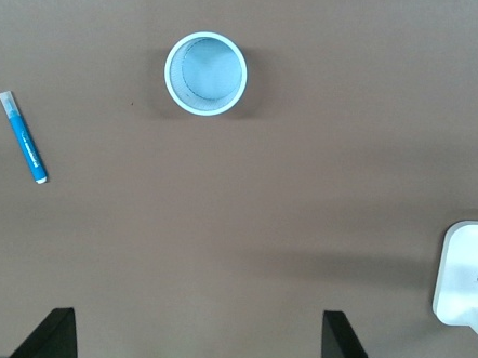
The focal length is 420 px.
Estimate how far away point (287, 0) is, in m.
0.52
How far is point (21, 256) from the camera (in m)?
0.64
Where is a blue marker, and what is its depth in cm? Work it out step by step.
Position in the image: (21, 133)
Opposite edges: (3, 92), (43, 182)
Size in the image = sqrt((43 - 3)**2 + (182 - 92)**2) = 98 px
Actual size ~ 13.3 cm
Distance from the camera = focal length * actual size / size in the image = 420 * 13.3 / 98 = 57.0 cm
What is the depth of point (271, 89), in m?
0.56
